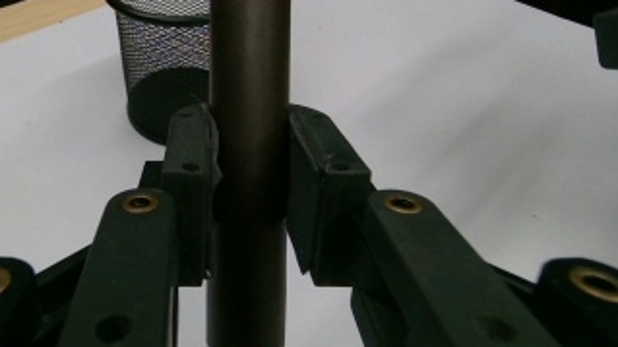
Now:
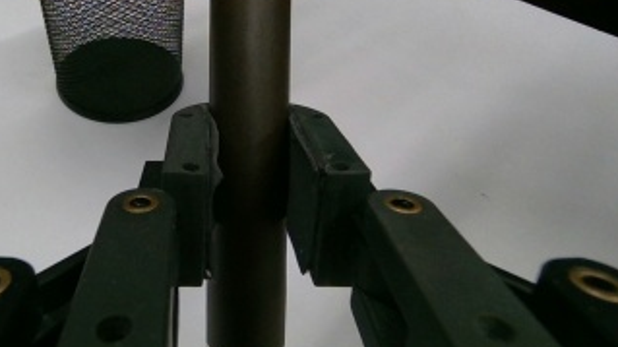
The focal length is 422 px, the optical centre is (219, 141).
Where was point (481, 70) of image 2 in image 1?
[523, 92]
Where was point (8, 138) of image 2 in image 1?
[88, 160]
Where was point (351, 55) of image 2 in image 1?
[394, 79]
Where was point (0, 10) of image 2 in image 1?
[71, 42]
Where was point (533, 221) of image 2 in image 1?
[580, 241]
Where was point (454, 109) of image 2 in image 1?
[497, 131]
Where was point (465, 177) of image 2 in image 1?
[510, 197]
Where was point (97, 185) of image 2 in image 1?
hidden
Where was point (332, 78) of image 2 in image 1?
[377, 102]
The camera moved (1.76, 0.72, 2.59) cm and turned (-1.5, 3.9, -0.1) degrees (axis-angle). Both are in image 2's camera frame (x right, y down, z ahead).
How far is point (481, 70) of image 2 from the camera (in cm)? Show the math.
Same point in image 1: (523, 92)
Lens distortion: small
With the camera's turn undone = (523, 92) rotated by (1.5, -3.9, 0.1) degrees = (482, 84)
Shift in y = 84 − 70 = 14 px
Pixels from centre = 84 − 141 = -57 px
Depth = (focal length × move down − pixels from centre × move ahead) / shift = (422 × 0.72 − (-57) × 2.59) / 14 = (303.84 − (-147.63)) / 14 = 451.47 / 14 = 32.2 cm
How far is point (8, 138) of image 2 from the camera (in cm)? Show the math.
Same point in image 1: (88, 160)
Lens distortion: small
With the camera's turn undone = (88, 160) rotated by (1.5, -3.9, 0.1) degrees = (56, 149)
Shift in x = 56 − 8 = 48 px
Pixels from centre = 56 − 219 = -163 px
Depth = (focal length × move right − pixels from centre × move ahead) / shift = (422 × 1.76 − (-163) × 2.59) / 48 = (742.72 − (-422.17)) / 48 = 1164.89 / 48 = 24.3 cm
